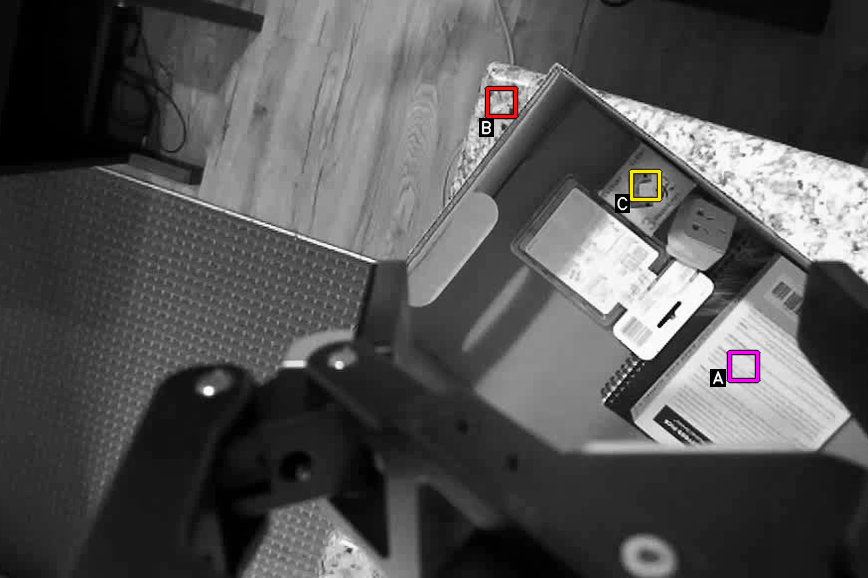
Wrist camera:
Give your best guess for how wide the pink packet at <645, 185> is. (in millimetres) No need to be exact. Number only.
60
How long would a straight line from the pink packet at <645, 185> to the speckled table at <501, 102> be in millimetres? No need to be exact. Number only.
165
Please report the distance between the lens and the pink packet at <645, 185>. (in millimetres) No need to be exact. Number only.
643
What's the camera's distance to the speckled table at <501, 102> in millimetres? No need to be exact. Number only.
708
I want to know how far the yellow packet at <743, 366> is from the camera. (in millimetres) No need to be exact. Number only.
670
